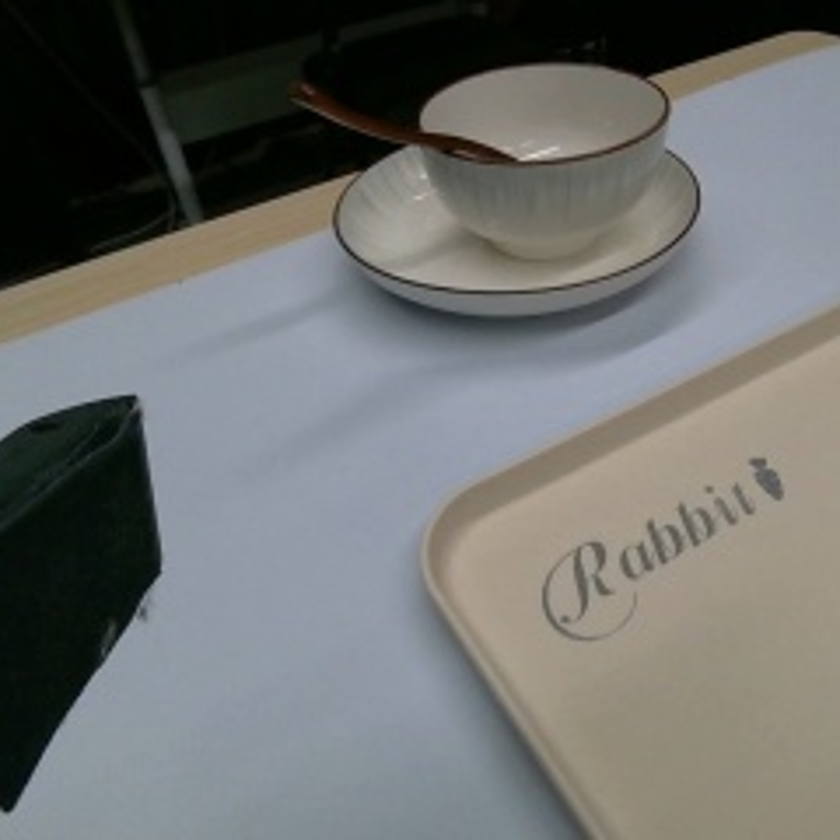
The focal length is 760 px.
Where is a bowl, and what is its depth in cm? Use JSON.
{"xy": [568, 113], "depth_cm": 38.9}
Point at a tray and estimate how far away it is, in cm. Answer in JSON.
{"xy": [743, 698], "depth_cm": 21.1}
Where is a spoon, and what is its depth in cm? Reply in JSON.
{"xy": [467, 145], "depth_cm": 32.6}
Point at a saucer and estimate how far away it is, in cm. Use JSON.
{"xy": [421, 253], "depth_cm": 39.1}
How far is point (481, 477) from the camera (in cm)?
26.4
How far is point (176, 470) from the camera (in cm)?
30.1
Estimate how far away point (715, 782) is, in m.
0.195
